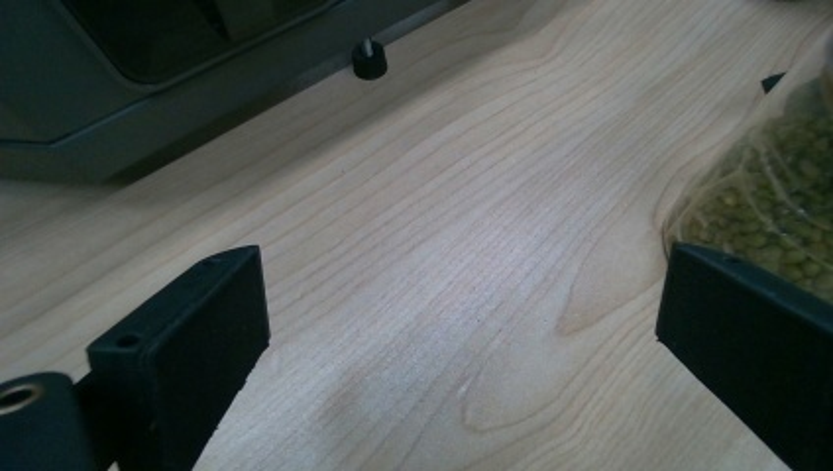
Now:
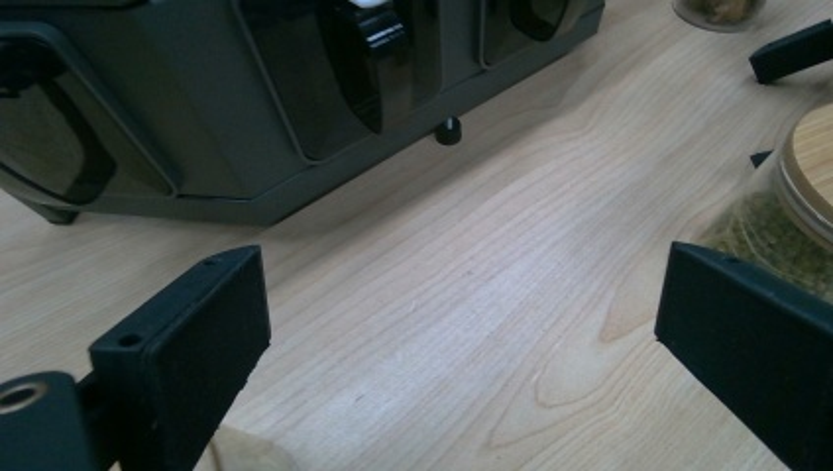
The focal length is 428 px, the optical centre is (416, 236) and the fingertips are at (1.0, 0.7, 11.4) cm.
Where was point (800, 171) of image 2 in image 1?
out of view
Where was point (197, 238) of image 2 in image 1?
[15, 205]
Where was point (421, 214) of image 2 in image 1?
[325, 168]
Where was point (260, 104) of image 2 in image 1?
out of view
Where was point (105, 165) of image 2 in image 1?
out of view
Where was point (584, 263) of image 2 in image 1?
[539, 228]
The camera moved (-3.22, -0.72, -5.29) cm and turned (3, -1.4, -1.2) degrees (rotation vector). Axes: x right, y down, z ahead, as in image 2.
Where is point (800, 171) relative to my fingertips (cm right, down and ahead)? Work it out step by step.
Same point in image 1: out of view, so can't triangulate
Depth ≈ 12.6 cm
Right of the camera = (x - centre x) · depth / focal length = (800 - 416) · 12.6 / 428 = 11.3 cm
Down from the camera = (y - centre y) · depth / focal length = (171 - 236) · 12.6 / 428 = -1.9 cm
Offset = (right, down, depth) - fingertips = (11.3, -1.9, 12.6) - (1.0, 0.7, 11.4) = (10.3, -2.6, 1.2) cm
If I closed now, would that point be between the fingertips? no
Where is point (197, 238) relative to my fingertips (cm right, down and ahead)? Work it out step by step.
Same point in image 1: (15, 205)
Lens distortion: small
Corrected for the turn = (15, 205) rotated by (-3, 1.4, 1.2) degrees = (36, 220)
Disparity in x = 36 - 197 = -161 px
Pixels from centre = 36 - 416 = -380 px
Depth = (focal length · move right - pixels from centre · move ahead) / disparity = (428 · (-3.22) - (-380) · (-5.29)) / (-161) = (-1378.16 - 2010.2) / (-161) = -3388.36 / (-161) = 21.0 cm
Right of the camera = (x - centre x) · depth / focal length = (197 - 416) · 21.0 / 428 = -10.7 cm
Down from the camera = (y - centre y) · depth / focal length = (238 - 236) · 21.0 / 428 = 0.1 cm
Offset = (right, down, depth) - fingertips = (-10.7, 0.1, 21.0) - (1.0, 0.7, 11.4) = (-11.7, -0.6, 9.6) cm
If I closed now, would that point be between the fingertips? no
